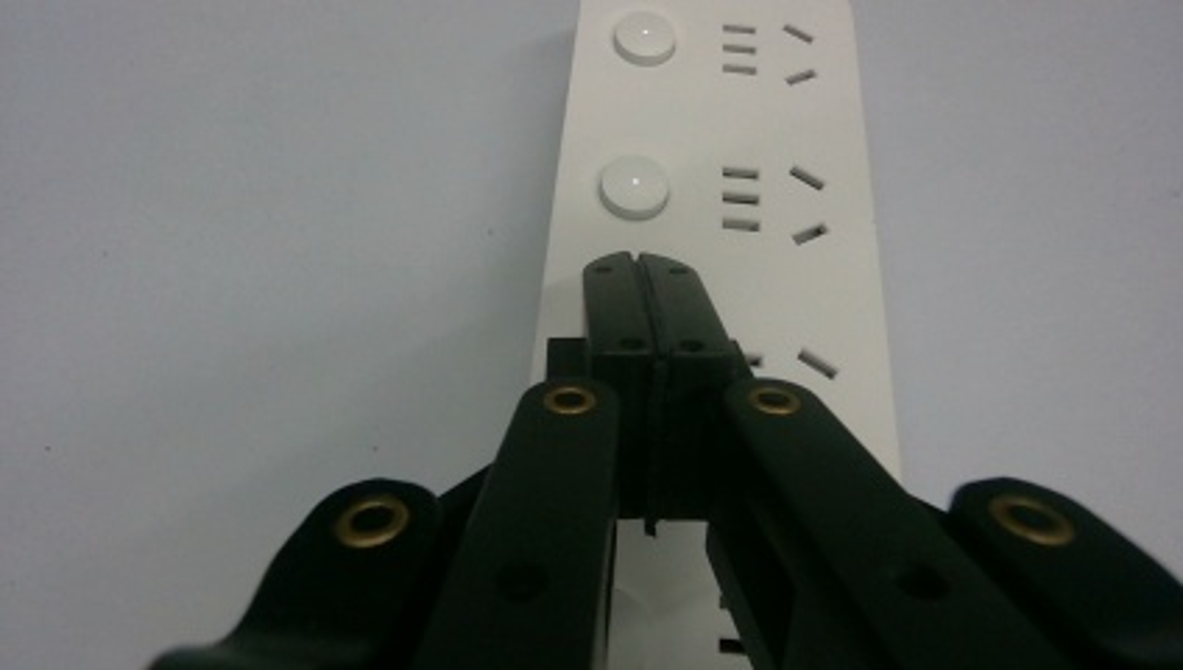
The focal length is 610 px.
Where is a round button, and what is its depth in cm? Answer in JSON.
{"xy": [645, 40], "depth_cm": 14.5}
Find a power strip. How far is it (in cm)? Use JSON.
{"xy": [715, 177], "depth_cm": 13.3}
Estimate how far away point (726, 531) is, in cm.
7.5
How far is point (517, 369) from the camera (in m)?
0.144
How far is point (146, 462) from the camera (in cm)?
13.4
